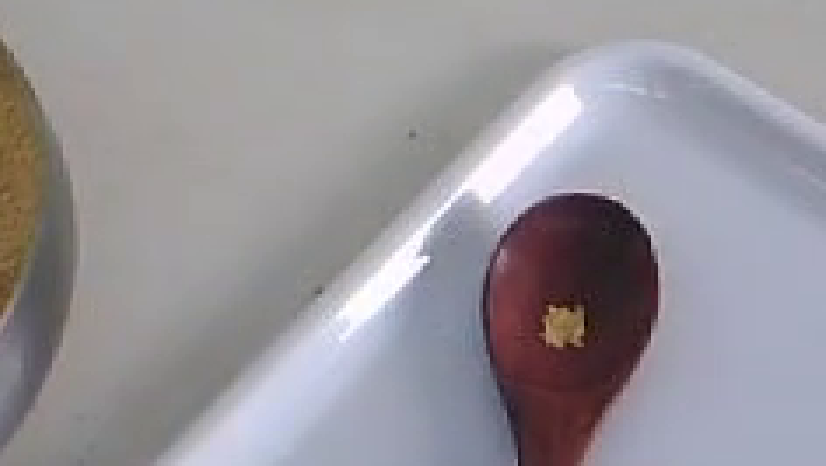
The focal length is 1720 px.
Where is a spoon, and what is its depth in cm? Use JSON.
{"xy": [575, 261], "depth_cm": 41.5}
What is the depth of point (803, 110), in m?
0.450
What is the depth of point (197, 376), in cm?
42.4
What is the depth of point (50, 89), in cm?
48.4
